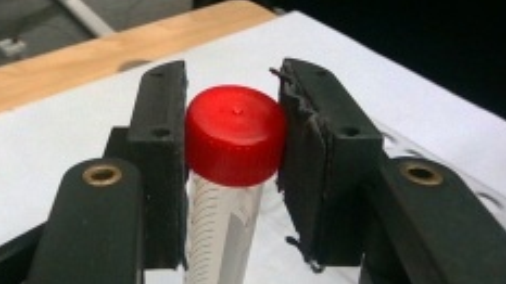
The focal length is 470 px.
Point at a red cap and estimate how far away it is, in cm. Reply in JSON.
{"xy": [235, 118], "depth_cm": 8.9}
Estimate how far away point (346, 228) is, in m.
0.08
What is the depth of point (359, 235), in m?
0.08
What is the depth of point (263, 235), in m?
0.34
